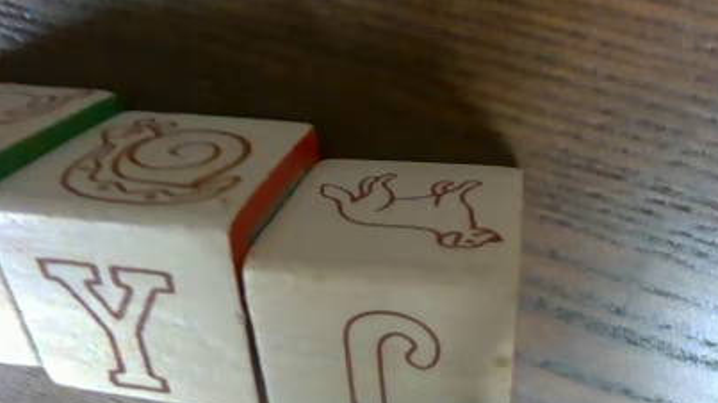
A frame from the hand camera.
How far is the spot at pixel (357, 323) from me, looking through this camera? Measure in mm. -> 62 mm, roughly.
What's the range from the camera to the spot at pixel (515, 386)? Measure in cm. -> Close to 10.1 cm.
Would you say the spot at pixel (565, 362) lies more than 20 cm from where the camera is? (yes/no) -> no
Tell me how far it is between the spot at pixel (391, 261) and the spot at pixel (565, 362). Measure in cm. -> They're about 5.2 cm apart.
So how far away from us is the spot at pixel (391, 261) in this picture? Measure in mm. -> I'd estimate 61 mm.
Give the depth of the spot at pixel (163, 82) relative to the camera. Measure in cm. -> Roughly 9.1 cm.
